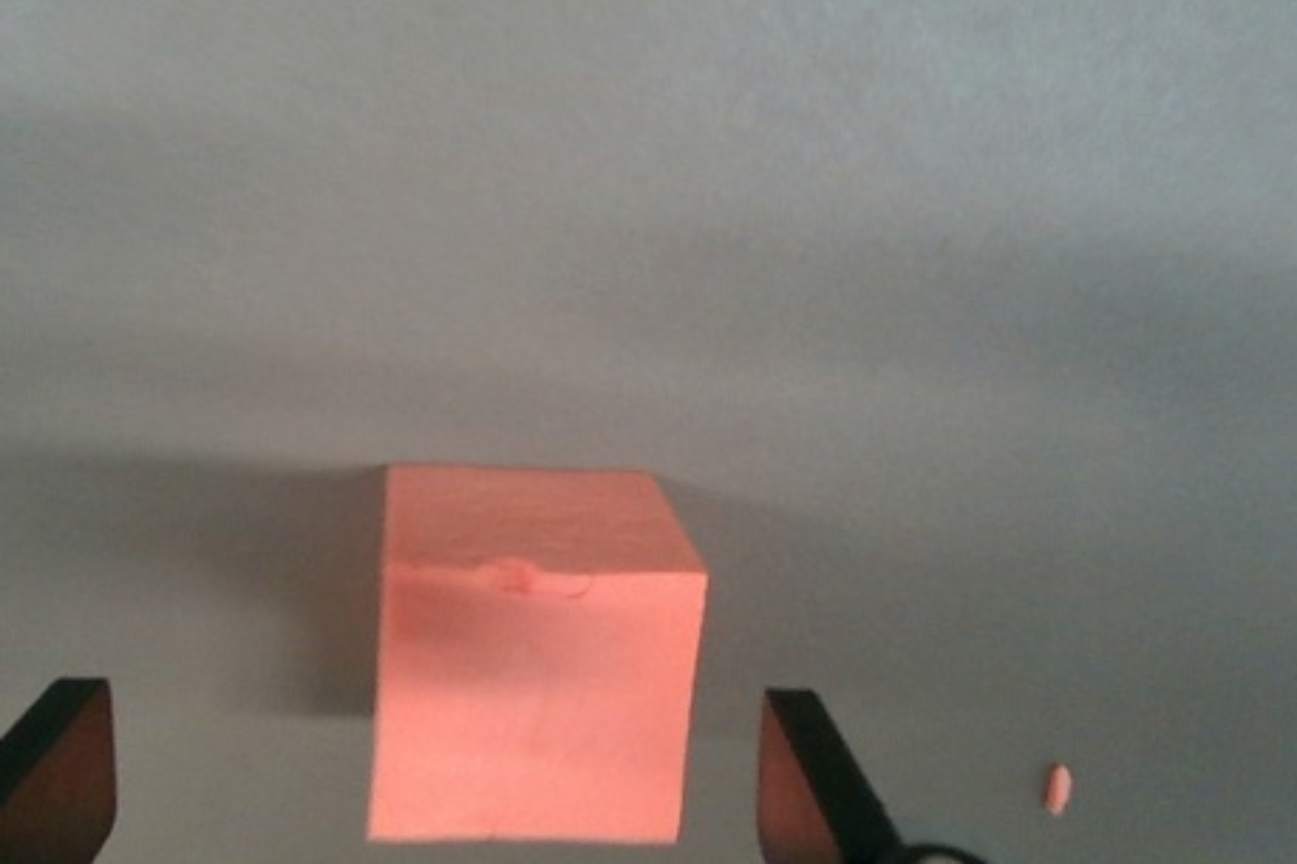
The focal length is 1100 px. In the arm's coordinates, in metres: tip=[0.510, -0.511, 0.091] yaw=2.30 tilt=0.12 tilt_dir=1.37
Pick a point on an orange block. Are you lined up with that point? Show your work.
Orange block: pixel (545, 590)
Where the gripper would land: (436, 631)
Error right in the picture ≈ 0.020 m
Error up in the picture ≈ 0.008 m
Picture right, in the arm's axes = (cos(yaw), sin(yaw)) = (cos(2.30), sin(2.30)) = (-0.666, 0.746)
Picture up, in the arm's axes = (-sin(yaw), cos(yaw)) = (-0.746, -0.666)
Move = error right × picture right + error up × picture up = 0.020 × (-0.666, 0.746) + 0.008 × (-0.746, -0.666) = (-0.019, 0.010) m
Target = tip + move = (0.510, -0.511) + (-0.019, 0.010) = (0.491, -0.501) m
Length of the move = √((-0.019)² + 0.010²) = 0.021 m
Lined up (within 0.02 m)? 0.021 ≥ 0.02, so no
